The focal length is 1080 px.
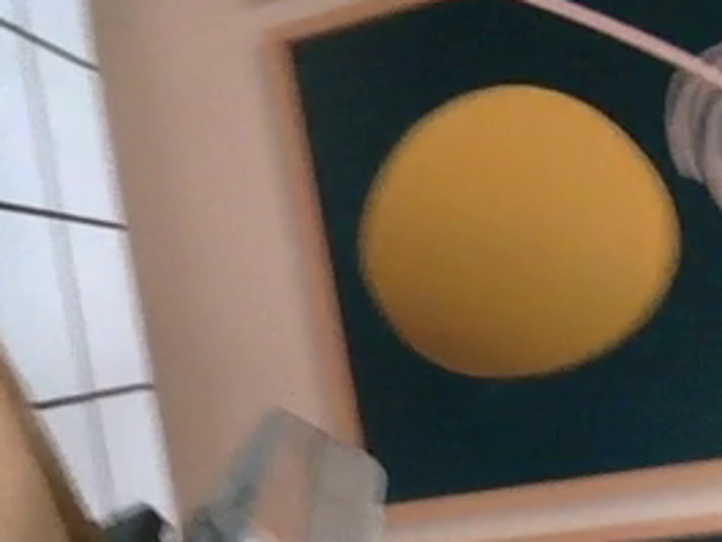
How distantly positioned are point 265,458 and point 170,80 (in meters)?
0.576

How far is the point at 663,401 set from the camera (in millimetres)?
683

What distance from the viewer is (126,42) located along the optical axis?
0.737 meters

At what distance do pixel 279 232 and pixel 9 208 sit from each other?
9.11 inches

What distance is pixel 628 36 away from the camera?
69.4cm

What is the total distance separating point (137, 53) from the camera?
2.412 ft

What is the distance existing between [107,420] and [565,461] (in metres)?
0.287

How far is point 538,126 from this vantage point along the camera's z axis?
0.700 meters

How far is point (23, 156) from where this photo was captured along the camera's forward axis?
548mm

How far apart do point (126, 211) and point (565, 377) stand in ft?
0.998

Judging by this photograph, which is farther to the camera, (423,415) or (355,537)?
(423,415)

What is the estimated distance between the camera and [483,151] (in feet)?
2.307

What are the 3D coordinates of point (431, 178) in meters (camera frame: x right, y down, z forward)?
(0.042, -0.057, 0.707)

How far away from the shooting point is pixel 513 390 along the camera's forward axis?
695 millimetres

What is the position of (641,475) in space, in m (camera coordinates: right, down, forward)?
(0.168, 0.125, 0.683)

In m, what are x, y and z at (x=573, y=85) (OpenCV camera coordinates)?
(0.124, -0.109, 0.698)

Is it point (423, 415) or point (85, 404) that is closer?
point (85, 404)

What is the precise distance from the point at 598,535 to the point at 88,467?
1.062ft

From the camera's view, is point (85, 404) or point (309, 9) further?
point (309, 9)

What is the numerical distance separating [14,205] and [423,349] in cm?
28.8

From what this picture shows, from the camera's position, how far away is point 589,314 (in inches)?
27.22

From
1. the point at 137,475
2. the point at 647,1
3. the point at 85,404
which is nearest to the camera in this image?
the point at 85,404

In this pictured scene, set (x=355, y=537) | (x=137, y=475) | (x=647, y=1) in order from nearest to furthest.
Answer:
(x=355, y=537)
(x=137, y=475)
(x=647, y=1)
